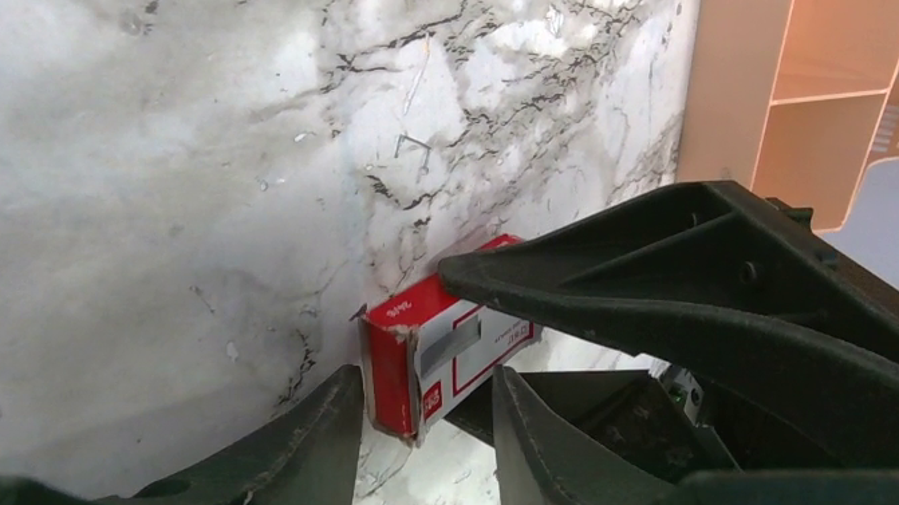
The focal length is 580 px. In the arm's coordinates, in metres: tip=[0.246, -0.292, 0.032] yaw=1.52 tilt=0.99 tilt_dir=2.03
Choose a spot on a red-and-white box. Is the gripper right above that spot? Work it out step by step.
Red-and-white box: pixel (438, 338)
Going straight down, the gripper lands at: (400, 366)
Error right in the picture: about 0.011 m
Error up in the picture: about 0.006 m
Picture right, in the arm's axes = (cos(yaw), sin(yaw)) = (cos(1.52), sin(1.52)) = (0.051, 0.999)
Picture up, in the arm's axes = (-sin(yaw), cos(yaw)) = (-0.999, 0.051)
Move = error right * picture right + error up * picture up = 0.011 * (0.051, 0.999) + 0.006 * (-0.999, 0.051) = (-0.005, 0.011) m
Target = tip + move = (0.246, -0.292) + (-0.005, 0.011) = (0.241, -0.281) m
Length of the move = sqrt((-0.005)^2 + 0.011^2) = 0.012 m
Lined up (within 0.02 m)? 0.012 < 0.02, so yes
